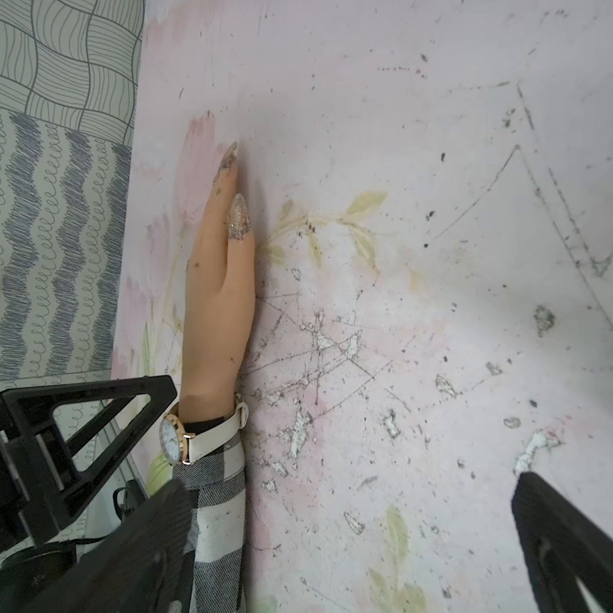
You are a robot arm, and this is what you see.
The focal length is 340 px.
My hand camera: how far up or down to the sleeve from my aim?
down: 188 mm
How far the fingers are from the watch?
173 mm
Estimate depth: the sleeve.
241 mm
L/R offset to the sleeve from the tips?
left: 97 mm
